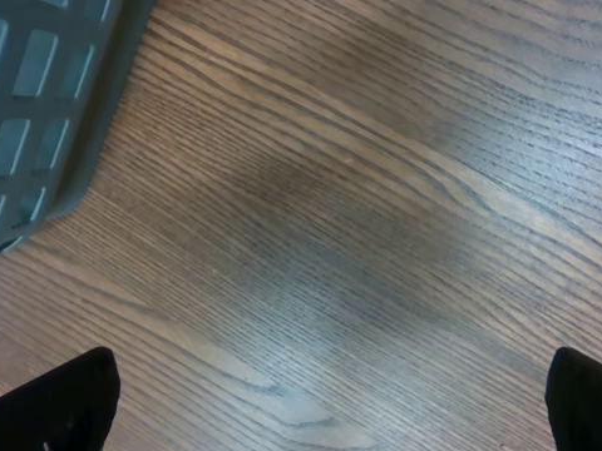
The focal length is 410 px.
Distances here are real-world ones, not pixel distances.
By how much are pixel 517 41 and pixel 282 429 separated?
0.247 meters

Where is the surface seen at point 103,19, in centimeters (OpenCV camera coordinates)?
(-8.6, -9.0, 18.2)

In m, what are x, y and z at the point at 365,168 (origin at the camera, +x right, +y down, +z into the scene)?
(0.033, -0.029, 0.207)

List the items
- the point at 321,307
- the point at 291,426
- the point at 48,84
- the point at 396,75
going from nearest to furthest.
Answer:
the point at 48,84 → the point at 396,75 → the point at 321,307 → the point at 291,426

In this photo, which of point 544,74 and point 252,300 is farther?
point 252,300

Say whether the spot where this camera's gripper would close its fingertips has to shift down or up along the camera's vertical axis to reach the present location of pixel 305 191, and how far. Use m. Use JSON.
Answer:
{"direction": "up", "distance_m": 0.052}

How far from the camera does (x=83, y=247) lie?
0.264 metres

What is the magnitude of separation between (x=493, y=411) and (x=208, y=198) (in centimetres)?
19.5

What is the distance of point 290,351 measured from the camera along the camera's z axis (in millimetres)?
238

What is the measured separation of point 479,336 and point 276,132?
151mm

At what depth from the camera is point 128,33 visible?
21.5cm

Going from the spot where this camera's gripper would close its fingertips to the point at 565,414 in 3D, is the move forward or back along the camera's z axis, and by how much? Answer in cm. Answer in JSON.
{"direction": "back", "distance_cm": 1.7}

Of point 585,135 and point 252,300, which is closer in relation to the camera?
point 585,135

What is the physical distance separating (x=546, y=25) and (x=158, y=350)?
276 millimetres

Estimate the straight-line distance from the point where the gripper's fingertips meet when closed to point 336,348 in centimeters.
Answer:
14.0

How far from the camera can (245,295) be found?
0.785ft

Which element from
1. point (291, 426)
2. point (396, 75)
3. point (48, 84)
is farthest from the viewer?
point (291, 426)

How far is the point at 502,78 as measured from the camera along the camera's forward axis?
0.183m

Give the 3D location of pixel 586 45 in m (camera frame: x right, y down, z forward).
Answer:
(0.126, -0.080, 0.171)

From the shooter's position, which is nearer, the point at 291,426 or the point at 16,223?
the point at 16,223

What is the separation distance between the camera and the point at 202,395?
261 mm

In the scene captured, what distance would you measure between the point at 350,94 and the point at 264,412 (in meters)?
0.193

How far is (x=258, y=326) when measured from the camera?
241 millimetres

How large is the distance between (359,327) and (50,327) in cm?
21.1

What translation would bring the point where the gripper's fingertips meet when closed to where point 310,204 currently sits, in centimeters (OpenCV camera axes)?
(0.0, -4.5, 12.3)

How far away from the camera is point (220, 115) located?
0.732 feet

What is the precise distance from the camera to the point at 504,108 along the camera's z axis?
0.606 ft
